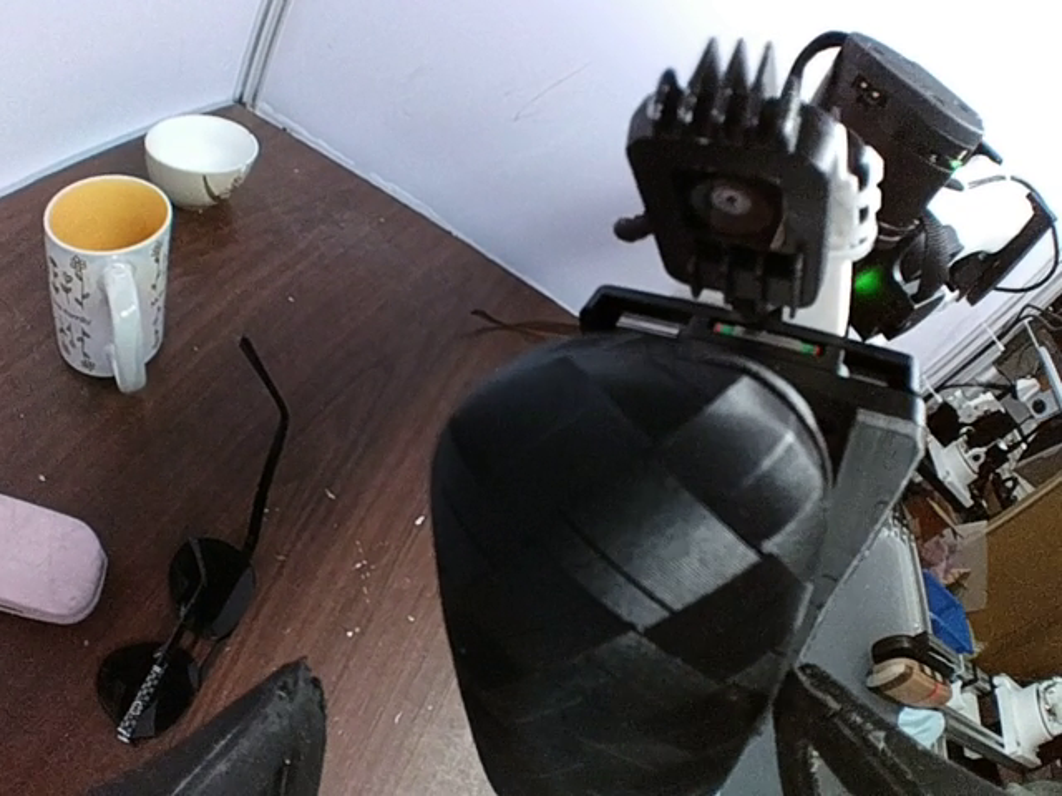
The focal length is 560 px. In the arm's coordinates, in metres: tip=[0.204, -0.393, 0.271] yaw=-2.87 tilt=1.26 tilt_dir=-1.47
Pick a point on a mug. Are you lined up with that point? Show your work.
Mug: at (108, 223)
Spot straight below the gripper: (551, 704)
Error right in the image ≈ -0.270 m
Error up in the image ≈ 0.273 m
Image right, in the arm's axes = (cos(yaw), sin(yaw)) = (cos(-2.87), sin(-2.87)) = (-0.963, -0.268)
Image up, in the arm's axes = (-sin(yaw), cos(yaw)) = (0.268, -0.963)
Move = error right × image right + error up × image up = -0.270 × (-0.963, -0.268) + 0.273 × (0.268, -0.963) = (0.333, -0.191) m
New position = tip + move = (0.204, -0.393) + (0.333, -0.191) = (0.537, -0.584) m
Distance to move = √(0.333² + (-0.191)²) = 0.384 m
Lined up (within 0.02 m)? 0.384 ≥ 0.02, so no
